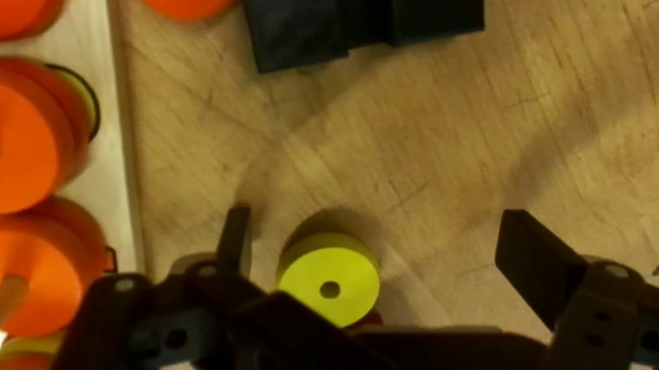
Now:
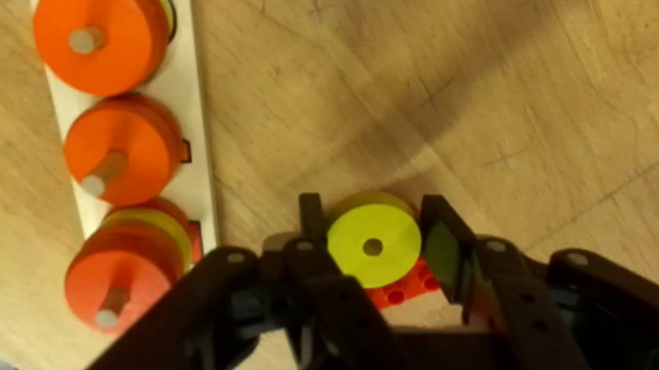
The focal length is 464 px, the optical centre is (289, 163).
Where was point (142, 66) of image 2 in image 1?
[48, 179]
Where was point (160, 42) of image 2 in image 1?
[73, 145]
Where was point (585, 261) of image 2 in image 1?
on the gripper
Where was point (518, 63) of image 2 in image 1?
[501, 170]
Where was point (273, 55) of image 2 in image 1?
[220, 150]
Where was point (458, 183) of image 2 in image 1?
[428, 293]
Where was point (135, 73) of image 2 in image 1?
[38, 187]
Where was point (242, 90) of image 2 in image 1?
[183, 187]
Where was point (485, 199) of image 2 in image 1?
[458, 310]
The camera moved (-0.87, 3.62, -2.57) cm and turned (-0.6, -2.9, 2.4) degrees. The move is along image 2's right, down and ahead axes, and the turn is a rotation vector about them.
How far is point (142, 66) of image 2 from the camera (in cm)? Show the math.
Same point in image 1: (48, 179)
Lens distortion: small
Without the rotation = (48, 179) rotated by (0.6, 2.9, -2.4) degrees = (78, 183)
Shift in y = 183 − 66 = 117 px
Pixels from centre = 183 − 163 = 20 px
Depth = (focal length × move down − pixels from centre × move ahead) / shift = (464 × 3.62 − 20 × (-2.57)) / 117 = (1679.68 − (-51.4)) / 117 = 1731.08 / 117 = 14.8 cm
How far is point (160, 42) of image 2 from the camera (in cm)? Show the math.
Same point in image 1: (73, 145)
Lens distortion: small
Without the rotation = (73, 145) rotated by (0.6, 2.9, -2.4) degrees = (100, 149)
Shift in y = 149 − 42 = 107 px
Pixels from centre = 149 − 163 = -14 px
Depth = (focal length × move down − pixels from centre × move ahead) / shift = (464 × 3.62 − (-14) × (-2.57)) / 107 = (1679.68 − 35.98) / 107 = 1643.7 / 107 = 15.4 cm
